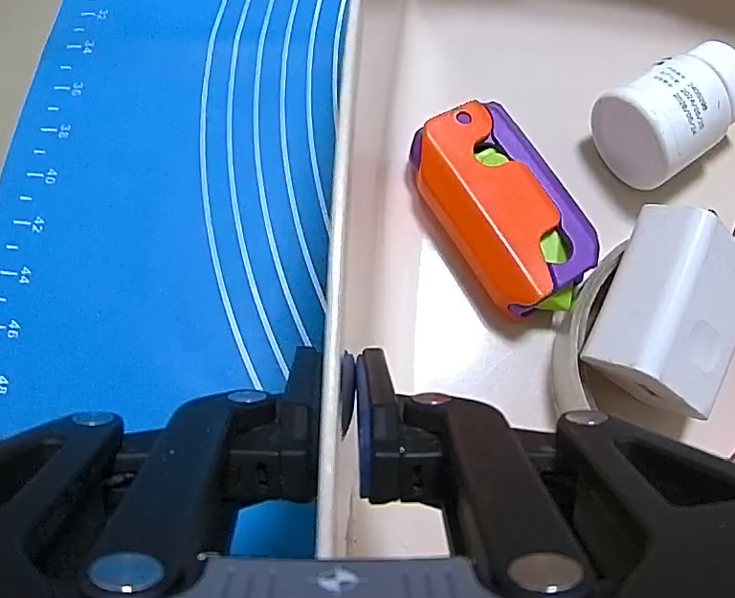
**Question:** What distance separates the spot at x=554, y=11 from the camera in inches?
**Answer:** Approx. 11.0 in

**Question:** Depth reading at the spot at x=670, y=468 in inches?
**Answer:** Approx. 3.1 in

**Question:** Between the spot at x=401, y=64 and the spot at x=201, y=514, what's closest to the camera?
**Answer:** The spot at x=201, y=514

